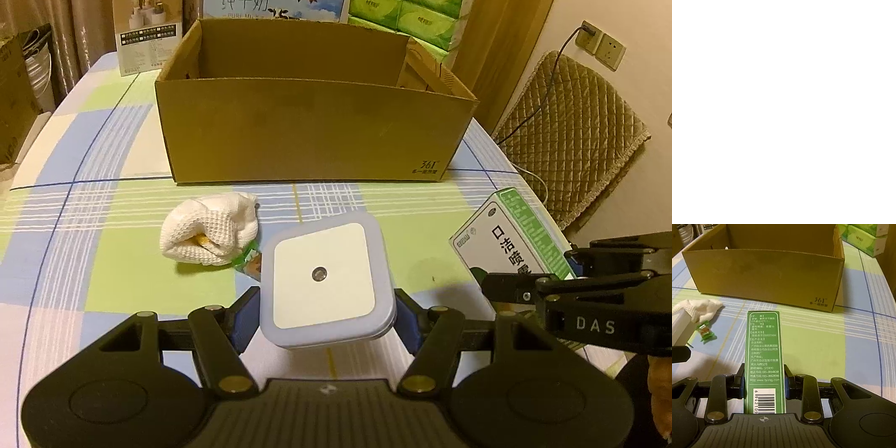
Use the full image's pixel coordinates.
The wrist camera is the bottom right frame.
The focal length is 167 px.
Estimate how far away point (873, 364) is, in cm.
24.7
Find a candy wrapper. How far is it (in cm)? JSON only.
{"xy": [705, 331], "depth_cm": 31.4}
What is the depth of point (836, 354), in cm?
27.0
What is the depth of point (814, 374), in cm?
25.4
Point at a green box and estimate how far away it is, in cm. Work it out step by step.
Location: (764, 348)
Opposite edges: (745, 362), (782, 362)
Apparent size = 782 - 745 = 37 px
True size ≈ 2.6 cm
Depth = focal length · true size / apparent size = 167 · 2.6 / 37 = 11.7 cm
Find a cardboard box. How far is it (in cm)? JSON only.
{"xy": [766, 274], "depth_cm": 30.2}
